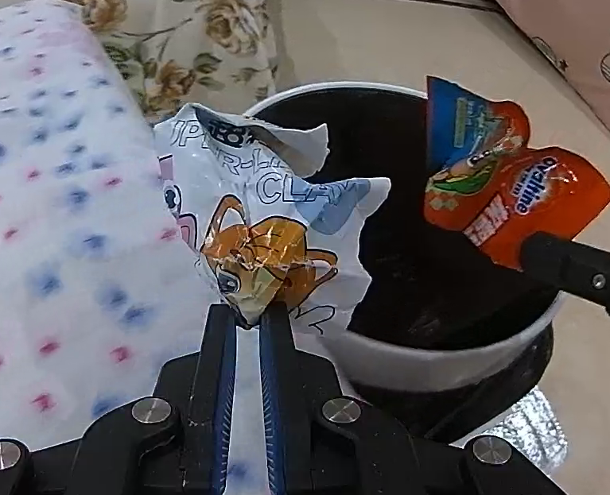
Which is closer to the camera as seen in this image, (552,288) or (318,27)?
(552,288)

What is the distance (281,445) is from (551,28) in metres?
1.725

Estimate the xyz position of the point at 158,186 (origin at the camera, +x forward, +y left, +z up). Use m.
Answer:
(0.199, 0.061, 0.025)

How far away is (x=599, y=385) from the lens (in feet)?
2.407

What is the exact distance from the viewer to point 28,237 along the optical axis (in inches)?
6.79

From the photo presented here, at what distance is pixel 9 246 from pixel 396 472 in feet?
0.547

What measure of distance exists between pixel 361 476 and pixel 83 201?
0.164 m

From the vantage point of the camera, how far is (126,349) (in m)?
0.151

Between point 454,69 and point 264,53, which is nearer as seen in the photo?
point 264,53

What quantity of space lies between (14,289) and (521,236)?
0.193m

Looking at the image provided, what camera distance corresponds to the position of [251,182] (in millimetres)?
118

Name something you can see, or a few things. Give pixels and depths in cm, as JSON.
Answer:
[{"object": "dotted white bed cover", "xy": [11, 179], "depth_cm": 18.9}, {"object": "crumpled white cartoon-printed clay packet", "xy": [266, 219], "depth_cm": 11.5}]

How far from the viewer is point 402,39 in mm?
1423

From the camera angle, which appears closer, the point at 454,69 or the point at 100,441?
the point at 100,441

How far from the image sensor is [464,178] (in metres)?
0.180

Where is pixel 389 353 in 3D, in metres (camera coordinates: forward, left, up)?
(0.180, -0.032, -0.040)

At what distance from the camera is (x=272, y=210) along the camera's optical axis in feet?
0.379

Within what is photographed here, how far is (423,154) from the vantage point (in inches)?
12.87
